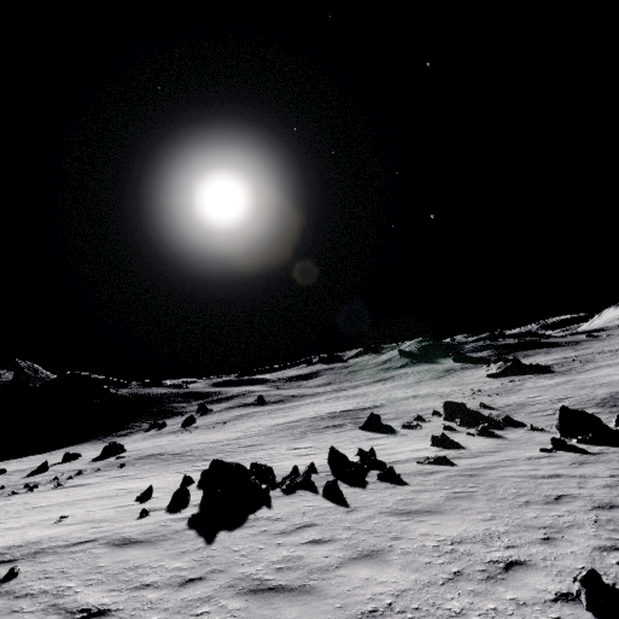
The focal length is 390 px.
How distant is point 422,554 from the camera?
21.0ft

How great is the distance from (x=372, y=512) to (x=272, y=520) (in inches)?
89.7

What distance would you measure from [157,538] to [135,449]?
3357 cm

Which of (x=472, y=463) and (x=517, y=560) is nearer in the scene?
(x=517, y=560)

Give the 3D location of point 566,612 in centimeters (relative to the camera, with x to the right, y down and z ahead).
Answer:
(298, 352, 448)

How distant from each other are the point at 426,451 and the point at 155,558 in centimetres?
1264

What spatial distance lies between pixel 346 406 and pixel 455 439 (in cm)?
2746

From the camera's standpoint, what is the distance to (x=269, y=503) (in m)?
10.5

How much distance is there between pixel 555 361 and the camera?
58065mm

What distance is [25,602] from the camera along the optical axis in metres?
5.88

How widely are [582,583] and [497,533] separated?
237 cm

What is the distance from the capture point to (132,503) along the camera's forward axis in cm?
1288

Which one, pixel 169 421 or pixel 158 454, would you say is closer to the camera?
pixel 158 454

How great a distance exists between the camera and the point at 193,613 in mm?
5165

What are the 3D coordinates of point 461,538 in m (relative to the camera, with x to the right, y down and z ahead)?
(2.72, 4.10, 6.93)

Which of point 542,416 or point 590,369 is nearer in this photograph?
point 542,416

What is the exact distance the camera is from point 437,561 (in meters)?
6.08

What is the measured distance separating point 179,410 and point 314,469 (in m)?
66.9

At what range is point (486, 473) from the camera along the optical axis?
11.7m

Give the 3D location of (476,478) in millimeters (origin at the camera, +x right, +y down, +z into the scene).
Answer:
(4873, 4961, 11242)

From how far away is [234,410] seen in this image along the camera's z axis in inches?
2599

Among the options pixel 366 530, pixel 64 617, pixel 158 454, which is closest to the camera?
pixel 64 617

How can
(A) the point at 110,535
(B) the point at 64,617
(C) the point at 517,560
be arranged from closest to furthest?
(B) the point at 64,617
(C) the point at 517,560
(A) the point at 110,535
